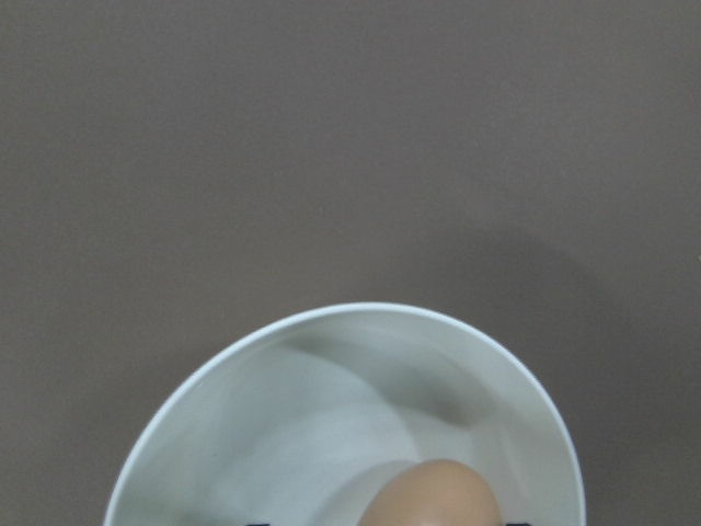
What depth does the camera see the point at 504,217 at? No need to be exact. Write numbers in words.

One hundred seventy-eight millimetres

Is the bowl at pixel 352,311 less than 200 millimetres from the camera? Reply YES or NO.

YES

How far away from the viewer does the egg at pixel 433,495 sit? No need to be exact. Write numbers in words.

One hundred forty-six millimetres

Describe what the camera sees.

A round white bowl sits on a plain, dark grey-brown surface, partly cut off by the bottom of the photo. Inside it is a smooth, light brown, egg-shaped object. The rest of the surface is empty apart from soft shadows.

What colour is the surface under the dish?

Dark grey-brown

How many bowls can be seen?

One

